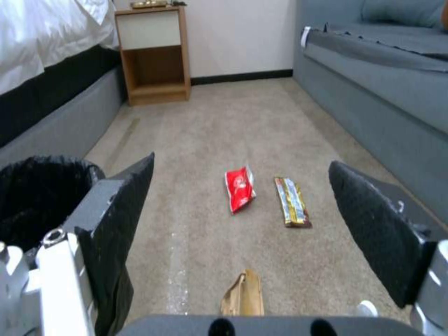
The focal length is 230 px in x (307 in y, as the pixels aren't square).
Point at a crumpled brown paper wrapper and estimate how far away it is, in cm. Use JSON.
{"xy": [243, 295], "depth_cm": 46.4}
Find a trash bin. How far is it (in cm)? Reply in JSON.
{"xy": [33, 196], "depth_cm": 41.1}
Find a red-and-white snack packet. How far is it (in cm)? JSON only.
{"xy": [240, 188], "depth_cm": 73.0}
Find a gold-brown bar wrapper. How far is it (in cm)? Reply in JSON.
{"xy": [292, 202], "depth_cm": 70.3}
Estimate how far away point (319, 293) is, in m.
0.495
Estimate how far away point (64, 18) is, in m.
0.899
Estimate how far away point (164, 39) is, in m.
1.401
